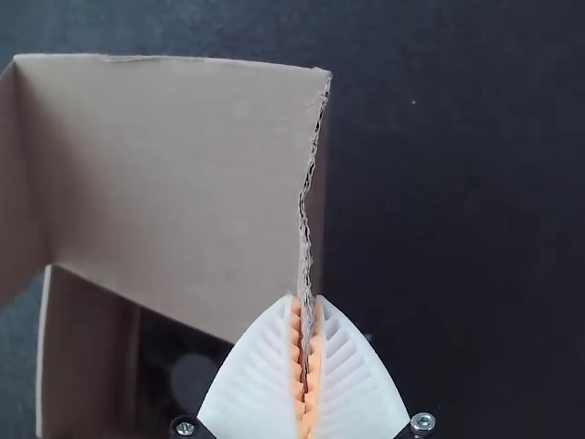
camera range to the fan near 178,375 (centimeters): 32.4
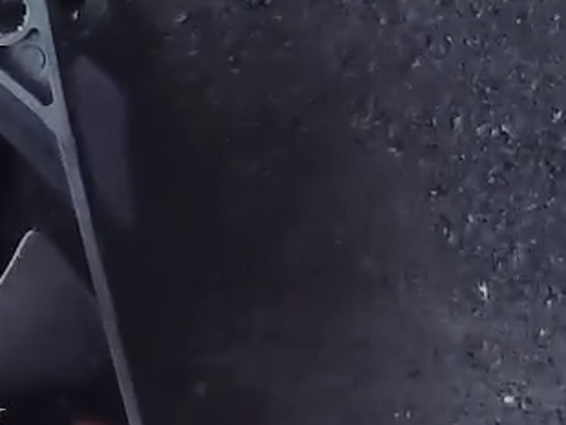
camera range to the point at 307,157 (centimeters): 13.5
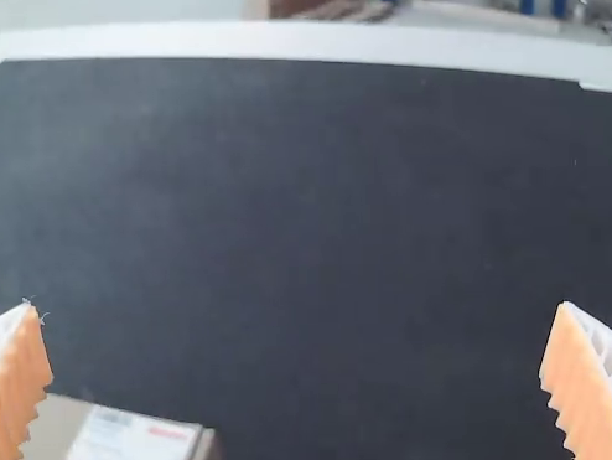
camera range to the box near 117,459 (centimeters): 35.7
